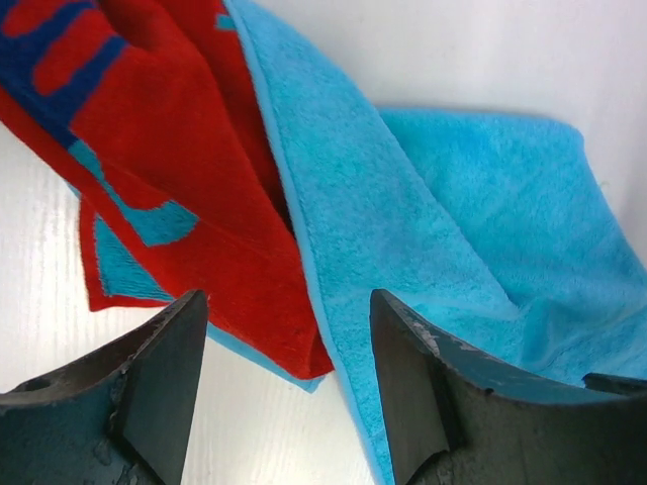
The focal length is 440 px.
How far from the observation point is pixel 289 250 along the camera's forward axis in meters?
0.199

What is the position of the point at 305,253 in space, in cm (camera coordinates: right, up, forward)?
(-0.8, -0.5, 19.8)

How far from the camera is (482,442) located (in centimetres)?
6.2

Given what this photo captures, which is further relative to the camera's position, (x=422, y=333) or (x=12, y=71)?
(x=12, y=71)

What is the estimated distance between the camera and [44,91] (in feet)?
0.554

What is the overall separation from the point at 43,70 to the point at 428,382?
182 millimetres

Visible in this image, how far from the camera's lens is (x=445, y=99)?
0.243 m

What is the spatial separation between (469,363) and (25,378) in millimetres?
226

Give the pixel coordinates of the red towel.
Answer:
(191, 182)

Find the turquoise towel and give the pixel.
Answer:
(464, 222)

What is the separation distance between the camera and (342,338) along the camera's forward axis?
221 mm

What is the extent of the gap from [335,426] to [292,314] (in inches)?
4.10

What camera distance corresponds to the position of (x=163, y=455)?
0.095 m

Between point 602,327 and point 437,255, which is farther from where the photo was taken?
point 602,327

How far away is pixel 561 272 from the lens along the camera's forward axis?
28.9cm

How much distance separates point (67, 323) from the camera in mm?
212

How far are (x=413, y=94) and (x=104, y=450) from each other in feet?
0.725

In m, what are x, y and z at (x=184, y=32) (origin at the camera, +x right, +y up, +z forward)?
(-0.058, 0.088, 0.178)

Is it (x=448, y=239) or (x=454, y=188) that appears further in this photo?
(x=454, y=188)
